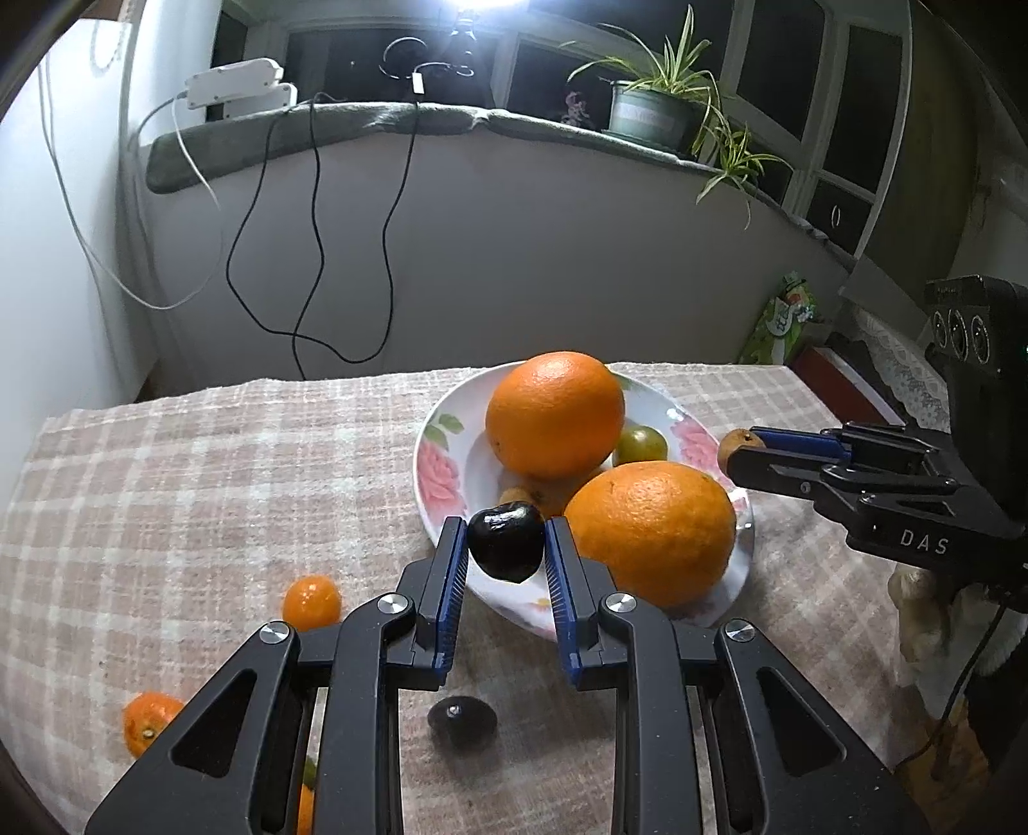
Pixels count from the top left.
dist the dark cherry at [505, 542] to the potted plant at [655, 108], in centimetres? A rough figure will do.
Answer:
67
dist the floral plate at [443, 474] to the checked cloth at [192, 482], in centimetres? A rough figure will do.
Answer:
15
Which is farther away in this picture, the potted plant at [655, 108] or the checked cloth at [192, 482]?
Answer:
potted plant
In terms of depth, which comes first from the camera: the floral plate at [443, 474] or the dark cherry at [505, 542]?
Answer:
dark cherry
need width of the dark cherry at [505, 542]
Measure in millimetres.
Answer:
24
